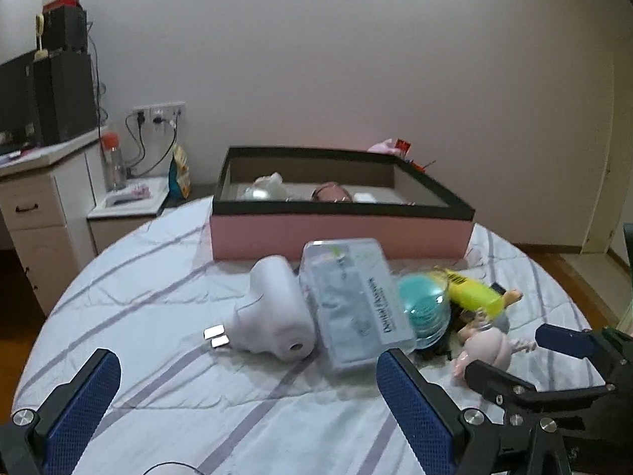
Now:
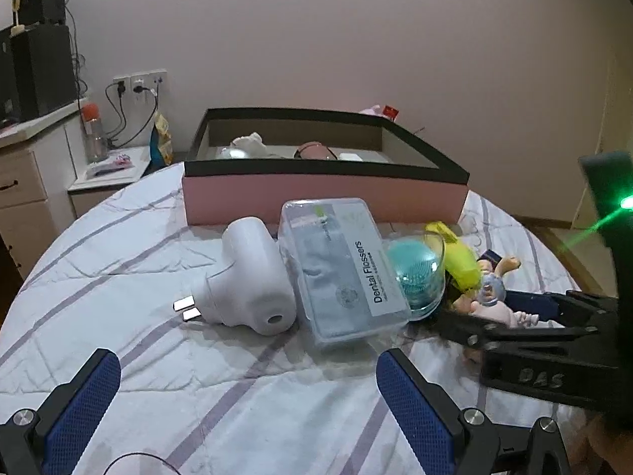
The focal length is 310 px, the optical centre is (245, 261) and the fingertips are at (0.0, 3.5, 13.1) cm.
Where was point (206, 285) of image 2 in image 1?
[236, 316]
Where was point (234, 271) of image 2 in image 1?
[261, 304]
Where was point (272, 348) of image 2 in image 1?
[293, 372]
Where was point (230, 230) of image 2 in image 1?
[257, 267]
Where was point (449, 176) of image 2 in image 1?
[455, 213]
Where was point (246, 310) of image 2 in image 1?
[270, 338]
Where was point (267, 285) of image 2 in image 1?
[290, 317]
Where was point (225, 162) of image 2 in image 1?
[251, 203]
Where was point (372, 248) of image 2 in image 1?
[384, 284]
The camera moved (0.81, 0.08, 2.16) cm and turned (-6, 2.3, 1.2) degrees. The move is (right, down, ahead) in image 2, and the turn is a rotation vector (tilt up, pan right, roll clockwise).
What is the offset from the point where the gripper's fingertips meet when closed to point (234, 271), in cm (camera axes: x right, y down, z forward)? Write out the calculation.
Same point in image 1: (261, 304)
Lens distortion: small
Corrected for the turn = (261, 304) rotated by (6, -2.3, -1.2) degrees = (249, 271)
Parallax in x = 249 - 234 = 15 px
Pixels from centre = 249 - 245 = 4 px
Depth = (focal length · move right - pixels from centre · move ahead) / parallax = (310 · 0.81 - 4 · 2.16) / 15 = (251.1 - 8.64) / 15 = 242.46 / 15 = 16.2 cm
Right of the camera = (x - centre x) · depth / focal length = (234 - 245) · 16.2 / 310 = -0.6 cm
Down from the camera = (y - centre y) · depth / focal length = (271 - 261) · 16.2 / 310 = 0.5 cm
From the fingertips = (right, down, depth) - fingertips = (-0.6, 0.5, 16.2) - (0.0, 3.5, 13.1) = (-0.6, -3.0, 3.1) cm
If I closed now, would that point be between the fingertips? no
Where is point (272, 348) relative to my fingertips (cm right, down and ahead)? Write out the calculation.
Same point in image 1: (293, 372)
Lens distortion: too large to triangulate
Depth ≈ 16.4 cm
Right of the camera = (x - centre x) · depth / focal length = (272 - 245) · 16.4 / 310 = 1.4 cm
Down from the camera = (y - centre y) · depth / focal length = (348 - 261) · 16.4 / 310 = 4.6 cm
From the fingertips = (right, down, depth) - fingertips = (1.4, 4.6, 16.4) - (0.0, 3.5, 13.1) = (1.4, 1.1, 3.3) cm
If I closed now, would that point be between the fingertips? no
